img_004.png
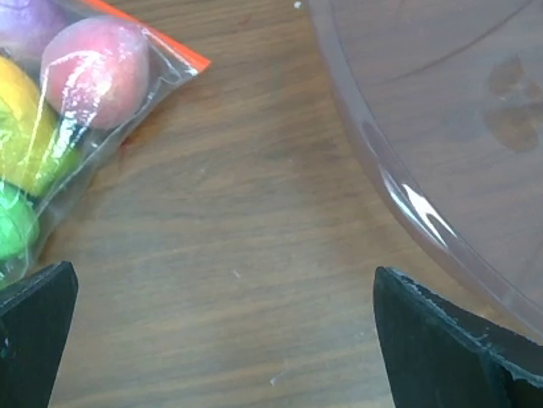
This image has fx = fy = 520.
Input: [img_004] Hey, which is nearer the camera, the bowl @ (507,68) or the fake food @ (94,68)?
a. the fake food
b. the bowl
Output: a.
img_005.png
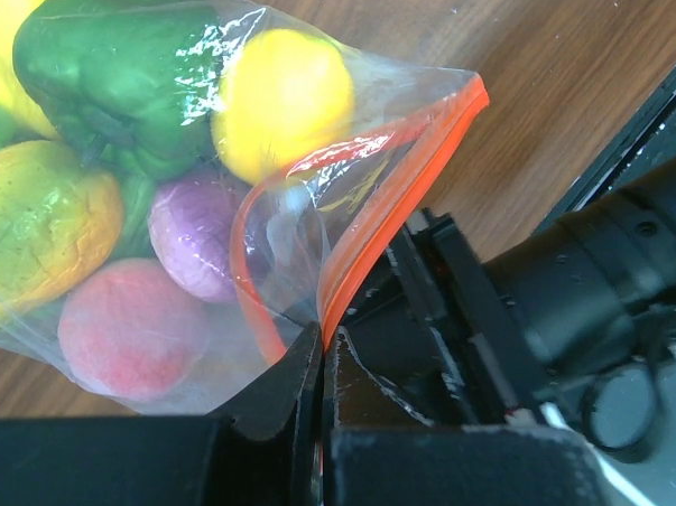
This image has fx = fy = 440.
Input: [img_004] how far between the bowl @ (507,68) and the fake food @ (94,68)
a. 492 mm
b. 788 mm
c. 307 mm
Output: c.
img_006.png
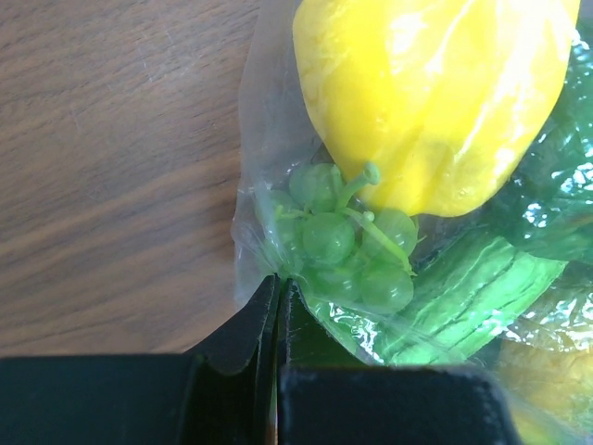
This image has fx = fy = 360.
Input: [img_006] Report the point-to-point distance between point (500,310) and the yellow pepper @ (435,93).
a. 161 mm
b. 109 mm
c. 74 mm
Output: b.
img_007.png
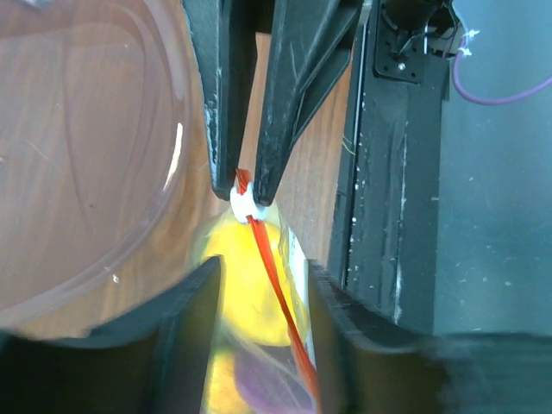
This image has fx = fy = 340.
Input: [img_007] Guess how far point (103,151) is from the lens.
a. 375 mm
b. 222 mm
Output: a.
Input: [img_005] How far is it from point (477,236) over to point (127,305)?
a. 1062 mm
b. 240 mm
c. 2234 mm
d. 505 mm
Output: b.
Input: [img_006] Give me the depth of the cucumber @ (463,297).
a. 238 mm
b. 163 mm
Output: b.
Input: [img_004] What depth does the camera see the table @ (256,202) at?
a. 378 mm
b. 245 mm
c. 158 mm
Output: a.
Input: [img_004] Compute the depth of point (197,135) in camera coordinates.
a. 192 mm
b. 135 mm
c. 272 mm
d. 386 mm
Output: d.
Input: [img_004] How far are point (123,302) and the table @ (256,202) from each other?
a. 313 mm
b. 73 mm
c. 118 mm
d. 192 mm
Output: c.
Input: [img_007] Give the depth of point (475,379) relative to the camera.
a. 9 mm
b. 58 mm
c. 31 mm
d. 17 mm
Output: c.
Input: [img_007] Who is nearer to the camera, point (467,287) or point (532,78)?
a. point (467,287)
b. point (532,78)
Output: a.
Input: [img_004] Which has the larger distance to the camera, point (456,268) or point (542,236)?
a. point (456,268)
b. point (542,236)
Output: b.
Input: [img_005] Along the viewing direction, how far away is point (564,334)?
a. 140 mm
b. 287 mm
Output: a.
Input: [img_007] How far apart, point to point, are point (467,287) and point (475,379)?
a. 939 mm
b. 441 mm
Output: b.
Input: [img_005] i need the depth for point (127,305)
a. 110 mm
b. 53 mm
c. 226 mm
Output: c.
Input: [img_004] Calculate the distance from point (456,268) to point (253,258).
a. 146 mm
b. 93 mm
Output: a.
